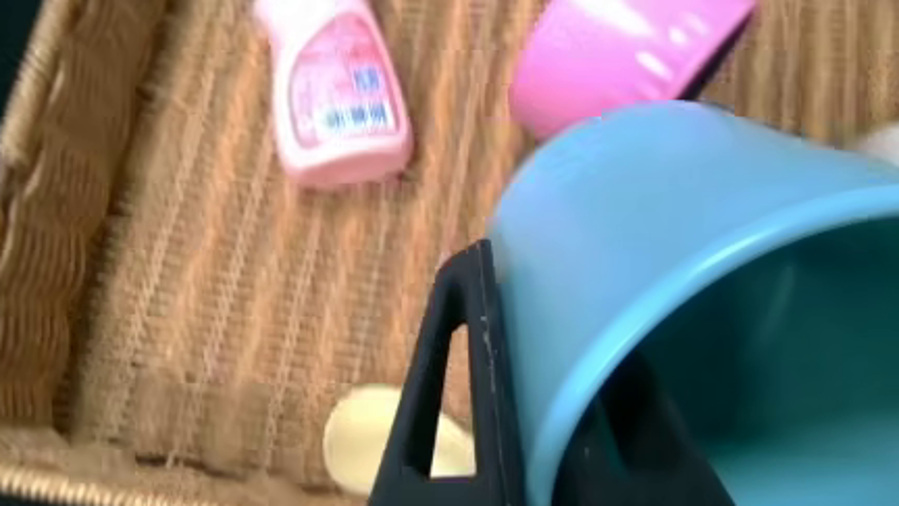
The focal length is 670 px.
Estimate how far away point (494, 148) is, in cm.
29.8
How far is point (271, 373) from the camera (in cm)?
27.3
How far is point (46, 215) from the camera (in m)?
0.24
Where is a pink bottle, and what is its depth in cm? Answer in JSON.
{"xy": [331, 61], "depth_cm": 26.8}
